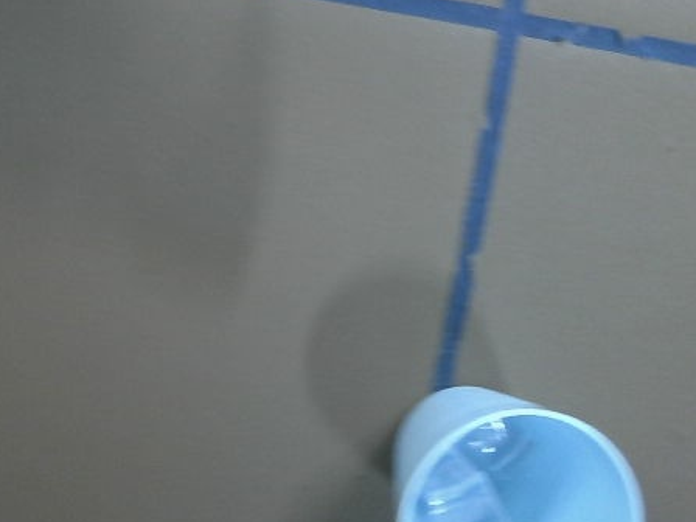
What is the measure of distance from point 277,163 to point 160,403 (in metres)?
0.112

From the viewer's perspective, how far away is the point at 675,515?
32.2 centimetres

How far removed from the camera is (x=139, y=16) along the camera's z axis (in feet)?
0.979

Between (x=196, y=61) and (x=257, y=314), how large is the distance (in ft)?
0.360

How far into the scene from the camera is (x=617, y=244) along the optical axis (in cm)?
31.6

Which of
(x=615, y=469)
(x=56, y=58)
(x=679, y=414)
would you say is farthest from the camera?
(x=679, y=414)

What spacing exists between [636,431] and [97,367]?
233mm

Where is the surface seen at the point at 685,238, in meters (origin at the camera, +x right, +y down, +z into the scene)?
(0.148, -0.010, 0.318)

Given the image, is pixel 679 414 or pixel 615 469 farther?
pixel 679 414

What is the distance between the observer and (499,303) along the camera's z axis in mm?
313

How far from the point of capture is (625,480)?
0.236 m

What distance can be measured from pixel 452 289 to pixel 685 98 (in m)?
0.132

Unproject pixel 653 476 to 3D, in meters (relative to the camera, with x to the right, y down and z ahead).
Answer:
(0.133, 0.094, 0.321)

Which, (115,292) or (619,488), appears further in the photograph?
(115,292)

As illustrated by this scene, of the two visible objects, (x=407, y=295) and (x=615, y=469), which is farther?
(x=407, y=295)

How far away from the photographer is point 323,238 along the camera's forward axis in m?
0.307

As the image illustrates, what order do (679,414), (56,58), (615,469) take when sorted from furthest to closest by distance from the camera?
(679,414) → (56,58) → (615,469)

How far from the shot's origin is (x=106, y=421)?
1.000 ft

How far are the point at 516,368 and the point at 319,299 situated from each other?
91 mm

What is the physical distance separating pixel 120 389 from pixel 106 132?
0.108 metres

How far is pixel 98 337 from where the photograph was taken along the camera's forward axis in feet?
0.994

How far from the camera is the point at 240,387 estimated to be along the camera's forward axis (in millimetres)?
308

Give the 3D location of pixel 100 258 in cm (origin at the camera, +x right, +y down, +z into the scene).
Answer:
(-10.4, -0.1, 30.2)
